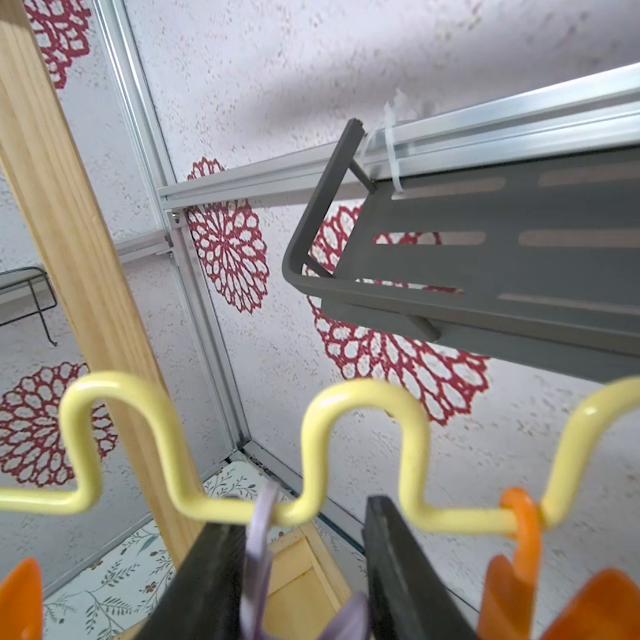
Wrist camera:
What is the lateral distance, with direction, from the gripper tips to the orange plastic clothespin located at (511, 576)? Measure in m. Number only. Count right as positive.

+0.042

